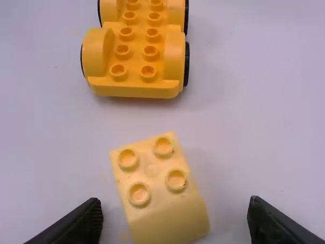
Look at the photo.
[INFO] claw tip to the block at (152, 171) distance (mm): 21
